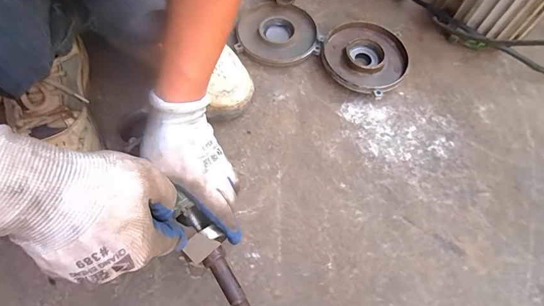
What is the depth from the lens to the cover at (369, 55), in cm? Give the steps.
Edge pixels: (321, 59), (408, 59)
True size parallel to the image plane ≈ 13.5 cm
Apparent size = 408 - 321 = 87 px
Focal length ≈ 350 px
Distance = focal length * true size / apparent size = 350 * 13.5 / 87 = 54.3 cm
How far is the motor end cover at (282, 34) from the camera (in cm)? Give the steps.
Edge pixels: (235, 32), (318, 32)
True size parallel to the image plane ≈ 13.7 cm
Apparent size = 318 - 235 = 83 px
Distance = focal length * true size / apparent size = 350 * 13.7 / 83 = 57.8 cm
